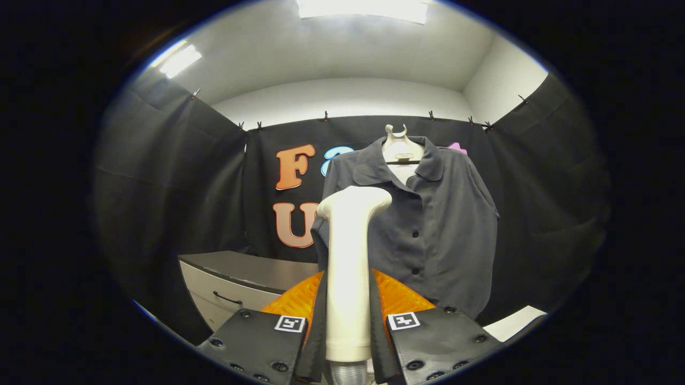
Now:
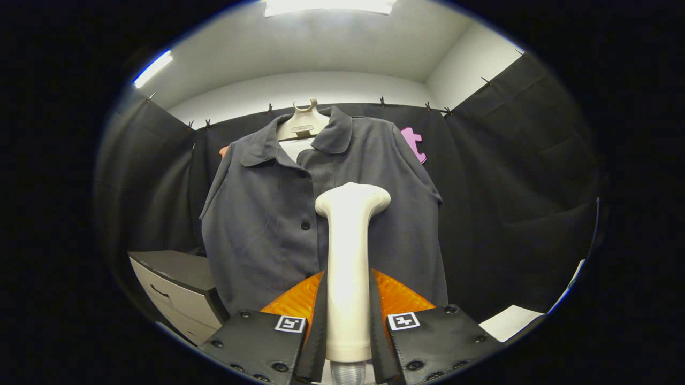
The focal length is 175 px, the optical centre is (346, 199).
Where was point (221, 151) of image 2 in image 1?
[279, 155]
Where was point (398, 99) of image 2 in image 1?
[444, 112]
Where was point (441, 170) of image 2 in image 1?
hidden
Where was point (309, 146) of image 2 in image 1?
[413, 173]
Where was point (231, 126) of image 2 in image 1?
[285, 131]
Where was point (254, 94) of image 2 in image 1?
[305, 98]
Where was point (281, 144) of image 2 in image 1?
[390, 168]
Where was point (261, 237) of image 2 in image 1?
[379, 243]
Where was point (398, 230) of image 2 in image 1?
[473, 238]
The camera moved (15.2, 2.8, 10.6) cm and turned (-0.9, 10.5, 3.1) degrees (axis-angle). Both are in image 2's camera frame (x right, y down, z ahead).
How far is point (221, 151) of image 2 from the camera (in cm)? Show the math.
In image 1: (279, 155)
Lens distortion: too large to triangulate
Estimated depth ≈ 93.0 cm
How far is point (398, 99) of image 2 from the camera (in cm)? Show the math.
In image 1: (444, 112)
Lens distortion: too large to triangulate
Estimated depth ≈ 162.8 cm
